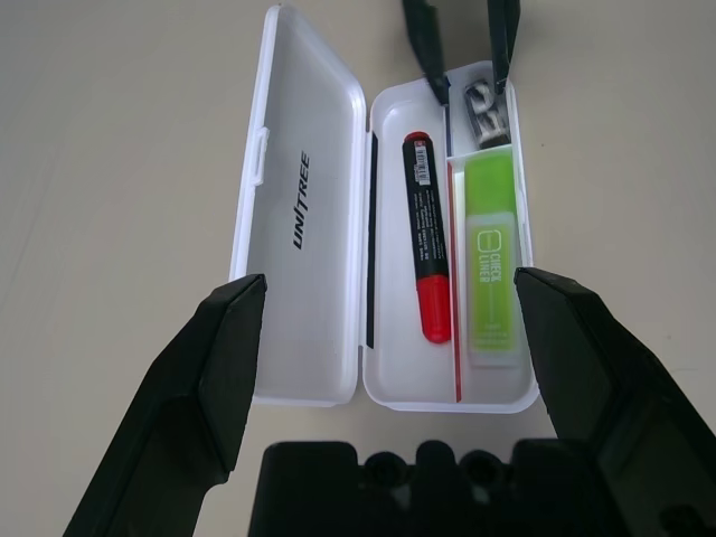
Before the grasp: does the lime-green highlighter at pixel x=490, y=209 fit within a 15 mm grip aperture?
no
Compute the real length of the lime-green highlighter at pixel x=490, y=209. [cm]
11.6 cm
